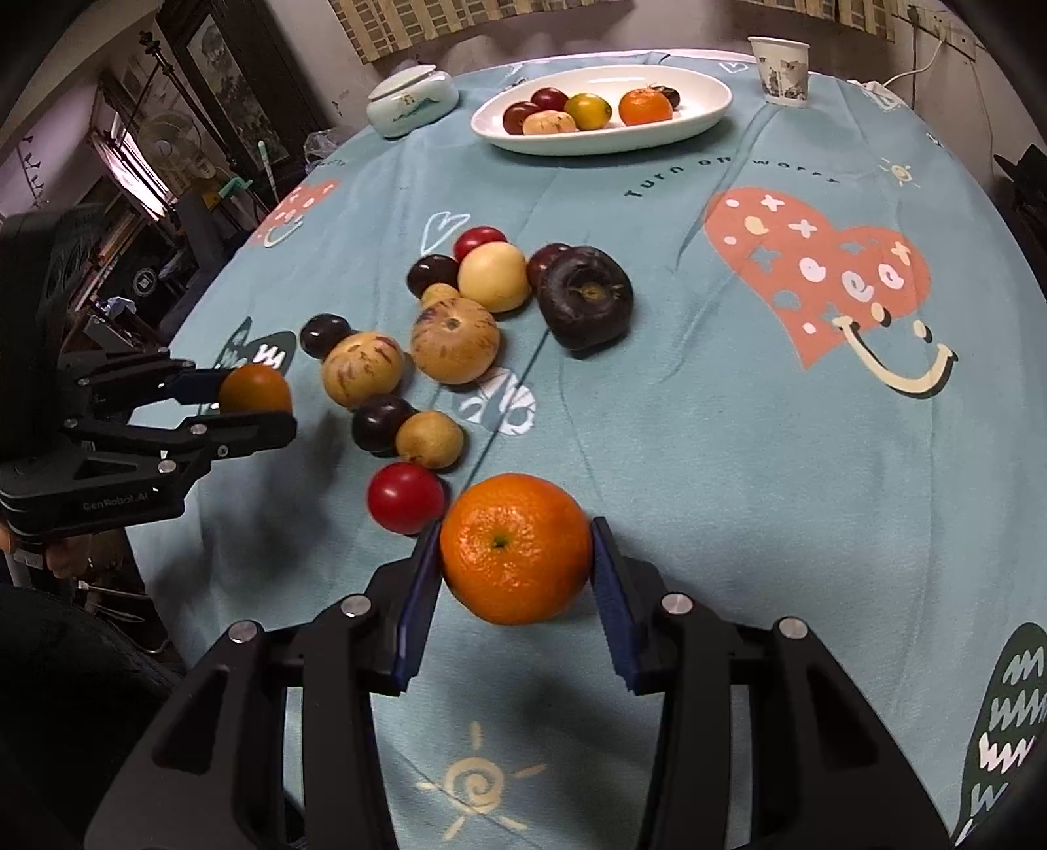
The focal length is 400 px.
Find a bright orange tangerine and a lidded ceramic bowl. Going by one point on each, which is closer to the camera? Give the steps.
Bright orange tangerine: at (515, 548), depth ≈ 9.5 cm
Lidded ceramic bowl: at (411, 102), depth ≈ 39.1 cm
Compare the depths: 9.5 < 39.1
Closer: bright orange tangerine
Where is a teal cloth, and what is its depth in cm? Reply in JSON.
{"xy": [720, 458], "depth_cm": 14.2}
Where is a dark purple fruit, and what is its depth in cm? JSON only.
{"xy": [584, 298], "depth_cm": 17.2}
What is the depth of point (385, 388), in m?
0.194
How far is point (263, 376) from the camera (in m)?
0.154
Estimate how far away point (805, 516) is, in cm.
12.1
